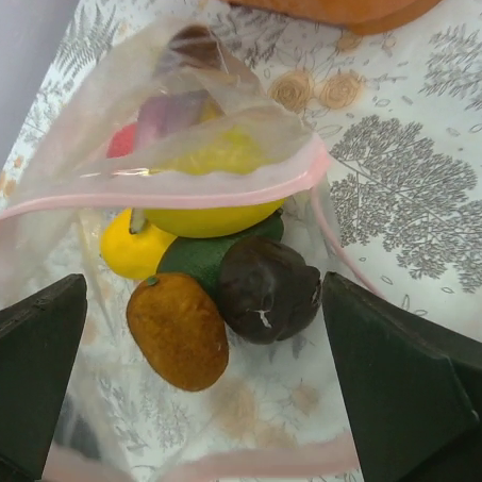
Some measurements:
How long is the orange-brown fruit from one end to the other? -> 0.066 m
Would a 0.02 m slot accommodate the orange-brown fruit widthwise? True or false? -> False
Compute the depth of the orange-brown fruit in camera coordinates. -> 0.215 m
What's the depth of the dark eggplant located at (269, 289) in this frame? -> 0.210 m
